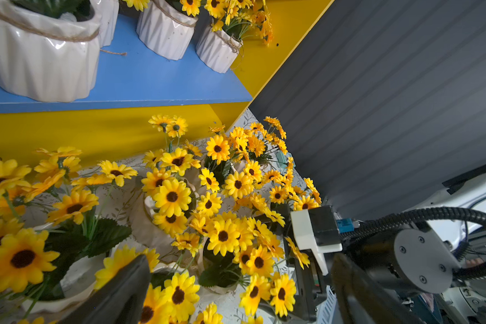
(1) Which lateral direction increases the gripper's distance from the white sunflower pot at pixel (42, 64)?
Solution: Right
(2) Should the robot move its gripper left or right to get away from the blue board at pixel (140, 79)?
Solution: Right
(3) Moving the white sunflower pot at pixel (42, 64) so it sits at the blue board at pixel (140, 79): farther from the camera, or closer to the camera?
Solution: Farther
